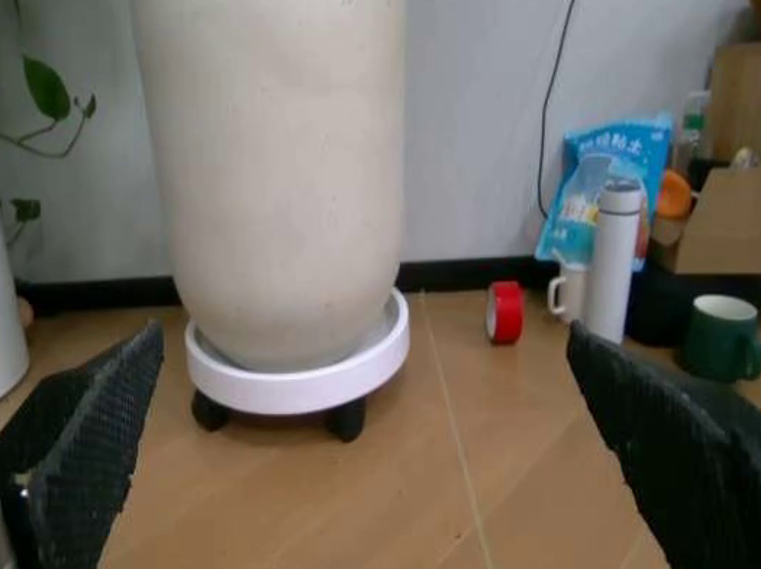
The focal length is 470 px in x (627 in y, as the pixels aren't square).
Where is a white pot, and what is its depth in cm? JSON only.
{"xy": [276, 168], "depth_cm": 57.6}
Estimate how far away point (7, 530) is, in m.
0.069
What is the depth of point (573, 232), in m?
0.934
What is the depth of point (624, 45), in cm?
97.3
